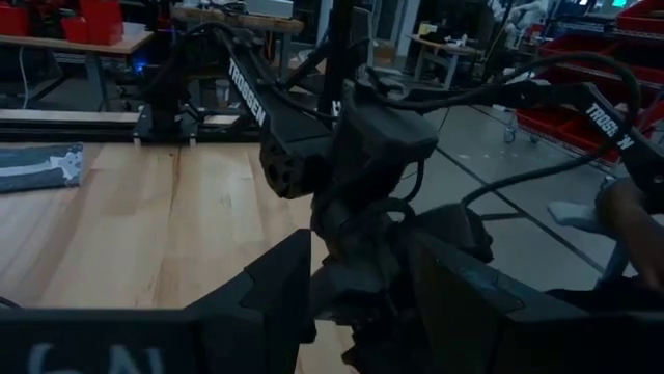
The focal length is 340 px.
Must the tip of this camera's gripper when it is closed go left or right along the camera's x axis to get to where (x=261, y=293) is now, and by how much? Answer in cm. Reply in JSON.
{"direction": "left", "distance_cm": 2.4}

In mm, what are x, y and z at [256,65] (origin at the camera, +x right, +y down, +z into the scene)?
(-78, -124, 335)

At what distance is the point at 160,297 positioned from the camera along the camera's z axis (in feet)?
1.262

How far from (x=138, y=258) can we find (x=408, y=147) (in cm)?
38.8

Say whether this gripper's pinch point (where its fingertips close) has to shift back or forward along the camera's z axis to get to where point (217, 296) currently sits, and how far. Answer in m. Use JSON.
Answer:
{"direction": "back", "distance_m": 0.046}

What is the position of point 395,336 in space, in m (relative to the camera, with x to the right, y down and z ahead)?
(0.038, 0.090, 0.208)

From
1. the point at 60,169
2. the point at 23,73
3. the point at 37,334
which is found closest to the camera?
the point at 37,334

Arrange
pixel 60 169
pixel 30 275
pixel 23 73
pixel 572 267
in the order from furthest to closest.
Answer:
1. pixel 23 73
2. pixel 572 267
3. pixel 60 169
4. pixel 30 275

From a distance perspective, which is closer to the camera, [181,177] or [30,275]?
[30,275]

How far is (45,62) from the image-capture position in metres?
2.977

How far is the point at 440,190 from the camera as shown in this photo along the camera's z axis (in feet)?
9.032

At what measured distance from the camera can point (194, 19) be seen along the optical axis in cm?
221.4

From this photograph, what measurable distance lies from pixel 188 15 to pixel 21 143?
74.61 inches

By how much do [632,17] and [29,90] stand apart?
5.188 meters

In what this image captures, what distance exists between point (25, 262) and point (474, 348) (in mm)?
523

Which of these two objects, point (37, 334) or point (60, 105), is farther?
point (60, 105)

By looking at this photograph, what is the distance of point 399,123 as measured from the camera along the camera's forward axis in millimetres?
235

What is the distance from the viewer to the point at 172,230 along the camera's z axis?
0.493 m

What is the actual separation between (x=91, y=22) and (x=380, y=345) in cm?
256.0

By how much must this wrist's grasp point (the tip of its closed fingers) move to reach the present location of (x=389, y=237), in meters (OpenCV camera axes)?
(0.028, 0.014, 0.124)

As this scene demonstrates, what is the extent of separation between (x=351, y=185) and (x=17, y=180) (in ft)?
1.981

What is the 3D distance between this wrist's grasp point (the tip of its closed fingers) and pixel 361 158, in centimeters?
12.7

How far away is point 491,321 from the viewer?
2.46 inches

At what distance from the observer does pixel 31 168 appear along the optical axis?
57.4 centimetres

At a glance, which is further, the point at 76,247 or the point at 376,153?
the point at 76,247

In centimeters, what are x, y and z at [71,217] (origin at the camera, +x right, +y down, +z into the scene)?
(-38.3, 4.0, 48.4)

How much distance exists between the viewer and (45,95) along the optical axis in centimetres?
299.7
